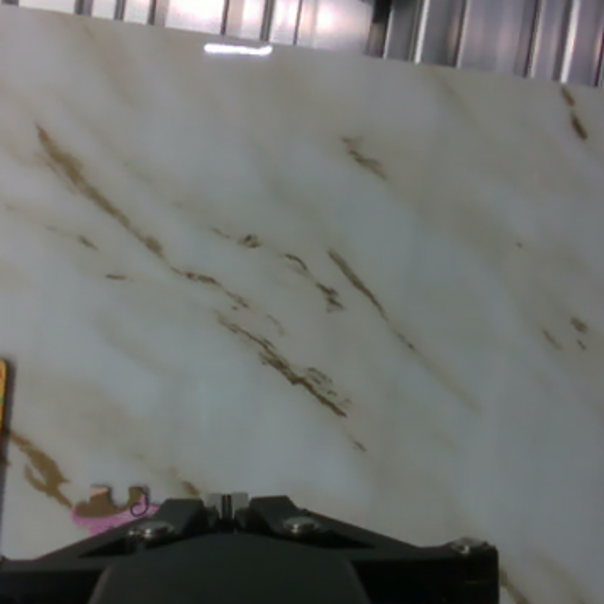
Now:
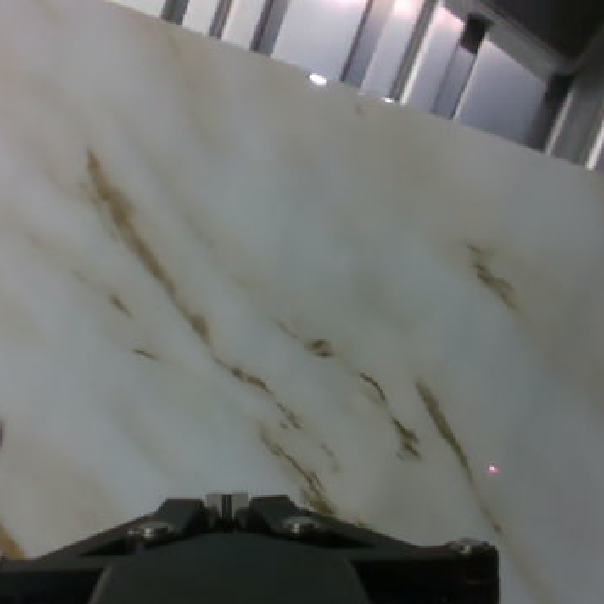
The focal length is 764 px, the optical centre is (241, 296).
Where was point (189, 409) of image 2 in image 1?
[159, 314]
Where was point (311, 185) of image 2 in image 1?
[216, 118]
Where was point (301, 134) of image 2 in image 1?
[200, 81]
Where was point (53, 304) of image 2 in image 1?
[34, 254]
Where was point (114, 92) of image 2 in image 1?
[48, 77]
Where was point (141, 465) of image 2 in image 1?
[131, 367]
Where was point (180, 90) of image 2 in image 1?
[99, 65]
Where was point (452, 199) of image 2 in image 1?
[324, 106]
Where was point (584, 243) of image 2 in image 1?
[428, 119]
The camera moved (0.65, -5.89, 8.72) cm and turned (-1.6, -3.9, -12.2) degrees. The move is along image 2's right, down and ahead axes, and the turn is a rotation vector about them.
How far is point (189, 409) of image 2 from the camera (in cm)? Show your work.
Same point in image 1: (159, 314)
Lens distortion: small
Corrected for the turn = (159, 314) rotated by (1.6, 3.9, 12.2) degrees = (211, 281)
Parallax in y = 281 − 409 = -128 px
Pixels from centre = 281 − 296 = -15 px
Depth = (focal length × move down − pixels from centre × move ahead) ÷ parallax = (764 × (-5.89) − (-15) × 8.72) ÷ (-128) = (-4499.96 − (-130.8)) ÷ (-128) = -4369.16 ÷ (-128) = 34.1 cm
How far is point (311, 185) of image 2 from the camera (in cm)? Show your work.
Same point in image 1: (216, 118)
Lens distortion: small
Corrected for the turn = (216, 118) rotated by (1.6, 3.9, 12.2) degrees = (308, 99)
Parallax in y = 99 − 185 = -86 px
Pixels from centre = 99 − 296 = -197 px
Depth = (focal length × move down − pixels from centre × move ahead) ÷ parallax = (764 × (-5.89) − (-197) × 8.72) ÷ (-86) = (-4499.96 − (-1717.84)) ÷ (-86) = -2782.12 ÷ (-86) = 32.4 cm
